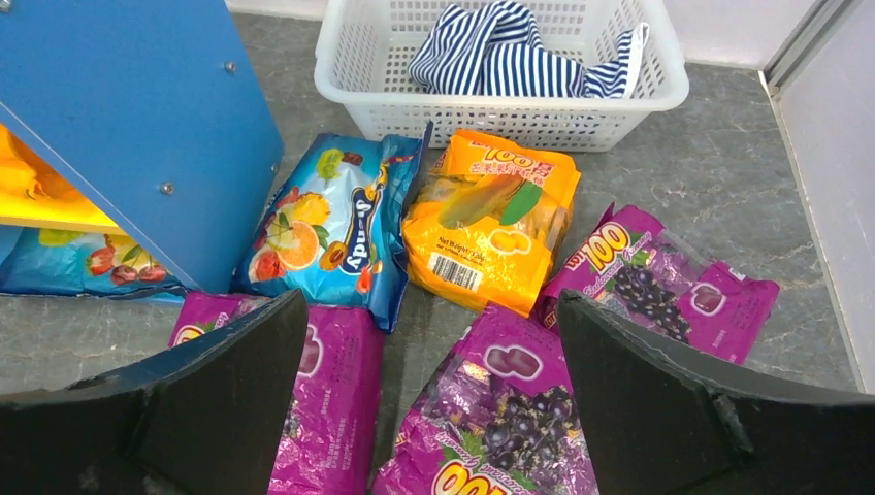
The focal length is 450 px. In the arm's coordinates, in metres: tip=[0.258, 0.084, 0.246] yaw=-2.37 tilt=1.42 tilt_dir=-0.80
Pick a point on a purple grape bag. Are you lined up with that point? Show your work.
Purple grape bag: at (326, 440)
Where the gripper would land if lowered straight down: (434, 408)
Gap right in the picture ≈ -0.070 m
Gap up in the picture ≈ -0.021 m
Picture right, in the arm's axes = (cos(yaw), sin(yaw)) = (cos(-2.37), sin(-2.37)) = (-0.717, -0.697)
Picture up, in the arm's axes = (-sin(yaw), cos(yaw)) = (0.697, -0.717)
Move = gap right × picture right + gap up × picture up = -0.070 × (-0.717, -0.697) + (-0.021) × (0.697, -0.717) = (0.036, 0.064) m
New position = tip + move = (0.258, 0.084) + (0.036, 0.064) = (0.294, 0.148) m
Length of the move = √(0.036² + 0.064²) = 0.073 m
Lined up (within 0.02 m)? 0.073 ≥ 0.02, so no
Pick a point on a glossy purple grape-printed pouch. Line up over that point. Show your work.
Glossy purple grape-printed pouch: at (636, 268)
Where the gripper would land if lowered straight down: (434, 408)
Gap right in the picture ≈ 0.170 m
Gap up in the picture ≈ 0.115 m
Picture right, in the arm's axes = (cos(yaw), sin(yaw)) = (cos(-2.37), sin(-2.37)) = (-0.717, -0.697)
Picture up, in the arm's axes = (-sin(yaw), cos(yaw)) = (0.697, -0.717)
Move = gap right × picture right + gap up × picture up = 0.170 × (-0.717, -0.697) + 0.115 × (0.697, -0.717) = (-0.042, -0.201) m
New position = tip + move = (0.258, 0.084) + (-0.042, -0.201) = (0.216, -0.117) m
Length of the move = √((-0.042)² + (-0.201)²) = 0.205 m
Already lined up (within 0.02 m)? 0.205 ≥ 0.02, so no
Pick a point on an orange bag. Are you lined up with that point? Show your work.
Orange bag: at (484, 226)
Where the gripper would land if lowered straight down: (434, 408)
Gap right in the picture ≈ 0.041 m
Gap up in the picture ≈ 0.139 m
Picture right, in the arm's axes = (cos(yaw), sin(yaw)) = (cos(-2.37), sin(-2.37)) = (-0.717, -0.697)
Picture up, in the arm's axes = (-sin(yaw), cos(yaw)) = (0.697, -0.717)
Move = gap right × picture right + gap up × picture up = 0.041 × (-0.717, -0.697) + 0.139 × (0.697, -0.717) = (0.067, -0.128) m
New position = tip + move = (0.258, 0.084) + (0.067, -0.128) = (0.325, -0.044) m
Length of the move = √(0.067² + (-0.128)²) = 0.144 m
Lined up (within 0.02 m)? 0.144 ≥ 0.02, so no
